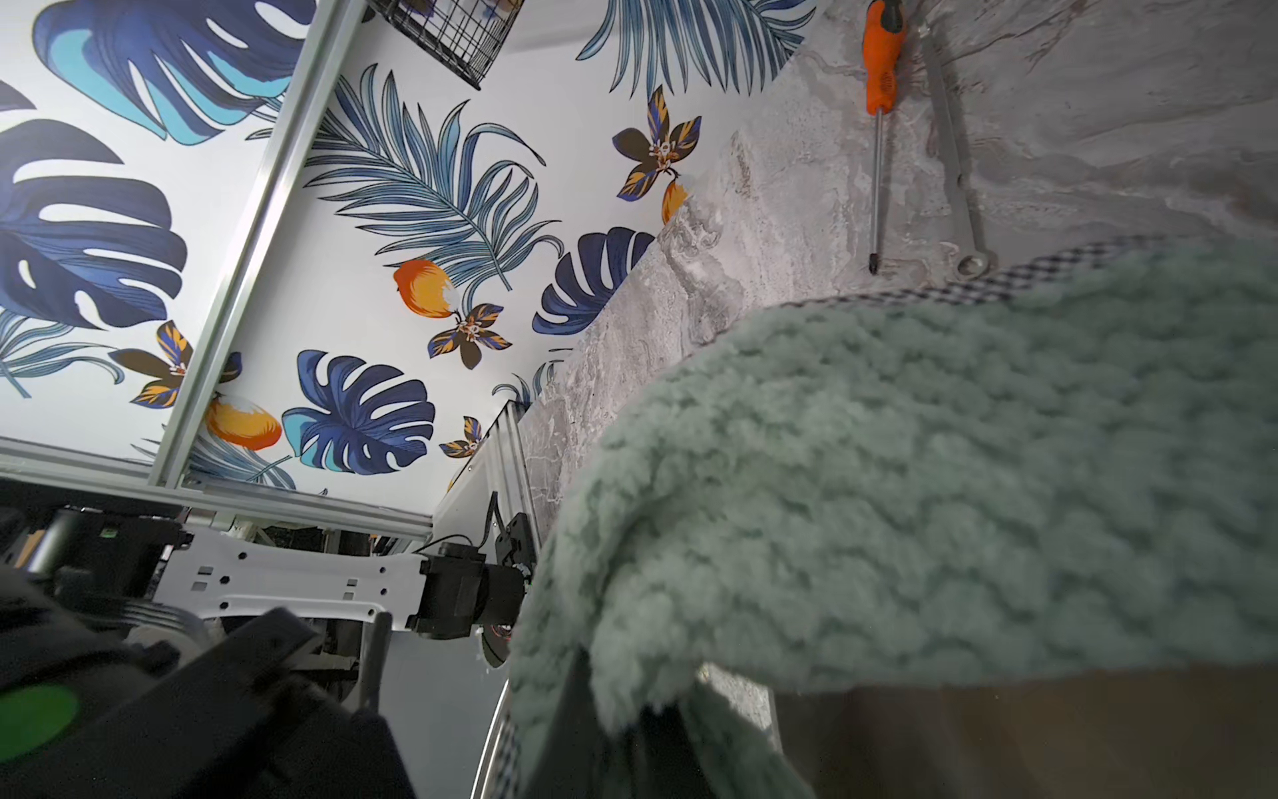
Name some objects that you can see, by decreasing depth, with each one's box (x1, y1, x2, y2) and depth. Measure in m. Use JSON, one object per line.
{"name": "orange screwdriver", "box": [863, 0, 906, 275], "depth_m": 0.391}
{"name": "metal wrench", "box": [919, 24, 989, 280], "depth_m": 0.320}

